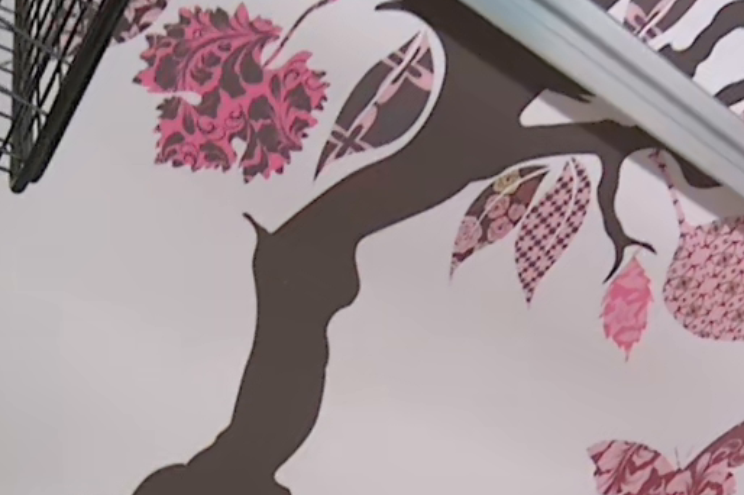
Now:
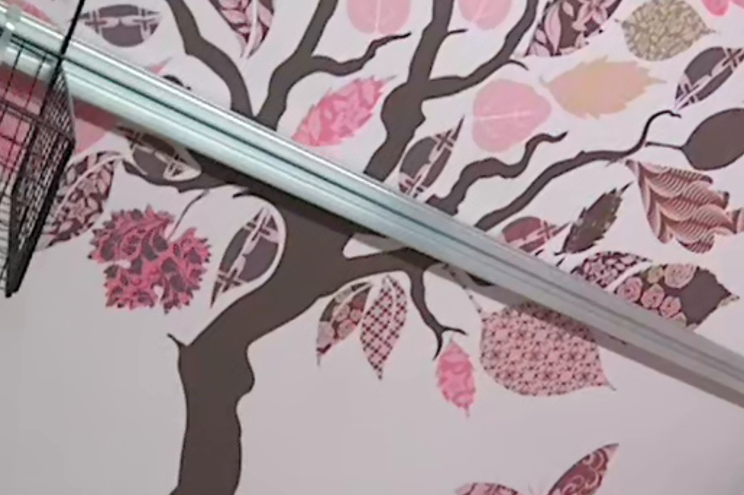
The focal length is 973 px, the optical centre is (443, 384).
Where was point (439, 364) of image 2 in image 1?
[610, 288]
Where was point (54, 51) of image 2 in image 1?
out of view
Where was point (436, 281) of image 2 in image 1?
[636, 173]
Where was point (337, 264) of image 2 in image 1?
[508, 133]
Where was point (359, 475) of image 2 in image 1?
[474, 426]
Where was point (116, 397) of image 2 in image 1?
[158, 303]
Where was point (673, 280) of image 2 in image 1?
out of view
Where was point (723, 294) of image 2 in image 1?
out of view
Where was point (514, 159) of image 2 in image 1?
out of view
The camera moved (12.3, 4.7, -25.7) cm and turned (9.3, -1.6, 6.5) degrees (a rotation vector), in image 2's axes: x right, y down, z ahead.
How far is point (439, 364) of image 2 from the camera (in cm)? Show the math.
In image 1: (610, 288)
Lens distortion: small
Without the rotation = (610, 288) rotated by (-9.3, 1.6, -6.5) degrees = (634, 426)
Shift in x = 634 − 439 = 195 px
Pixels from centre = 634 − 443 = 191 px
Depth = (focal length × move right − pixels from centre × move ahead) ÷ shift = (973 × 12.3 − 191 × (-25.7)) ÷ 195 = (11967.9 − (-4908.7)) ÷ 195 = 16876.6 ÷ 195 = 86.5 cm
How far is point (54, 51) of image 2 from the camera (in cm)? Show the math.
In image 1: out of view, so can't triangulate
Depth by eye ≈ 58.0 cm
